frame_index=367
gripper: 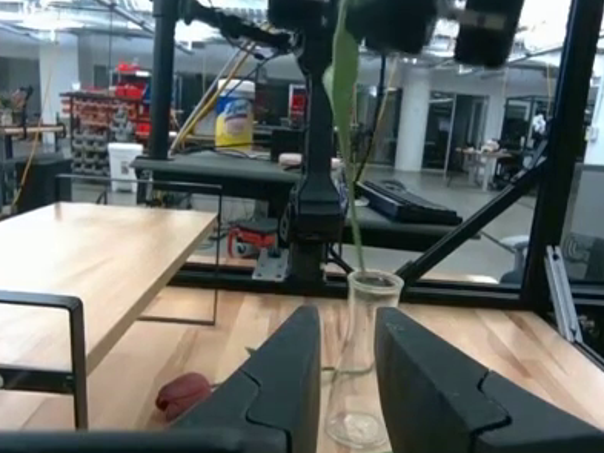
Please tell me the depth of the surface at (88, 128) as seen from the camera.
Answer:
about 140.9 inches
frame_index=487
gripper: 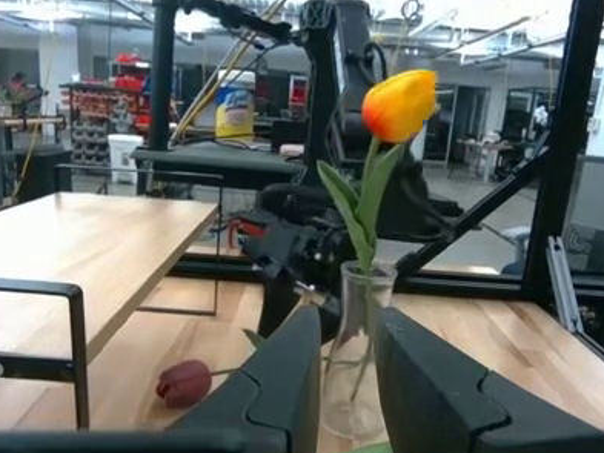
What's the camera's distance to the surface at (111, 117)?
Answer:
about 138.8 inches
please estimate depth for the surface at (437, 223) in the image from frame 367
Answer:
about 41.0 inches
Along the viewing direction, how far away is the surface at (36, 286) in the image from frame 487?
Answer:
about 9.6 inches
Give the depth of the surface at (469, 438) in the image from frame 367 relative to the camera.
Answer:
about 2.3 inches
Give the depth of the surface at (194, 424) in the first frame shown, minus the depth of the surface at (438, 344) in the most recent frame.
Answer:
-1.0 inches
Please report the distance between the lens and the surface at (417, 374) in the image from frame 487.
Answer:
about 3.0 inches
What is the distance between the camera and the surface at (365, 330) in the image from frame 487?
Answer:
about 15.6 inches
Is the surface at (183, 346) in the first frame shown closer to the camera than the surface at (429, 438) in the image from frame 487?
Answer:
nope
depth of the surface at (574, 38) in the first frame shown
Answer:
about 27.0 inches
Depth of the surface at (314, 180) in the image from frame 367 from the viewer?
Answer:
about 28.6 inches
